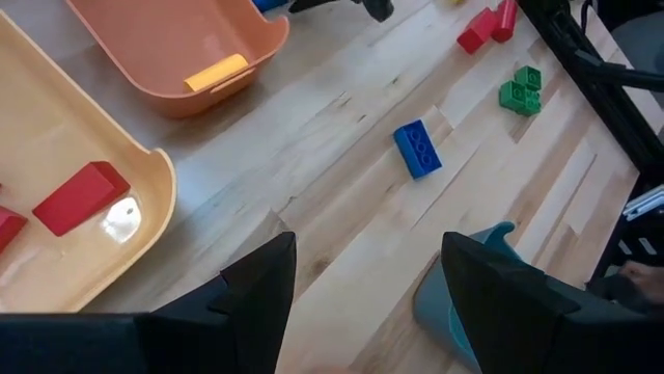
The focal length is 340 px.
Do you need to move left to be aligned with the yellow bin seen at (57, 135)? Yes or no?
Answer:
Yes.
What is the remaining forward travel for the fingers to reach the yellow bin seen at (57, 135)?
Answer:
Estimated 0.179 m.
